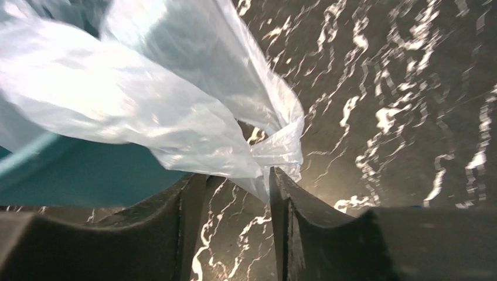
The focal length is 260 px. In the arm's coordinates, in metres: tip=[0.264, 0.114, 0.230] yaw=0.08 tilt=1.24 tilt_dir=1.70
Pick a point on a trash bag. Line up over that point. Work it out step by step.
Trash bag: at (152, 87)
Spot straight below the gripper: (235, 173)
Error right in the image ≈ -0.030 m
Error up in the image ≈ 0.029 m
Image right, in the arm's axes = (cos(yaw), sin(yaw)) = (cos(0.08), sin(0.08)) = (0.997, 0.080)
Image up, in the arm's axes = (-sin(yaw), cos(yaw)) = (-0.080, 0.997)
Move = error right * image right + error up * image up = -0.030 * (0.997, 0.080) + 0.029 * (-0.080, 0.997) = (-0.032, 0.027) m
Target = tip + move = (0.264, 0.114) + (-0.032, 0.027) = (0.232, 0.141) m
Distance to move = sqrt((-0.032)^2 + 0.027^2) = 0.042 m
Lined up already (within 0.02 m)? 0.042 >= 0.02, so no
